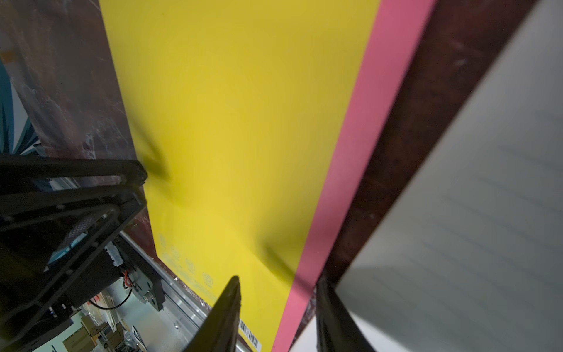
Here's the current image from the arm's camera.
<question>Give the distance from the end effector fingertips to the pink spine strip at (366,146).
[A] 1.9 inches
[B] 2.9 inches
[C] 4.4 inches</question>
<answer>[B] 2.9 inches</answer>
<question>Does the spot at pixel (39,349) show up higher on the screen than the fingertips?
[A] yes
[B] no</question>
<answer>[B] no</answer>
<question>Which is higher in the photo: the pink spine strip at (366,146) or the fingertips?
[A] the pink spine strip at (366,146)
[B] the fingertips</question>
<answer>[A] the pink spine strip at (366,146)</answer>
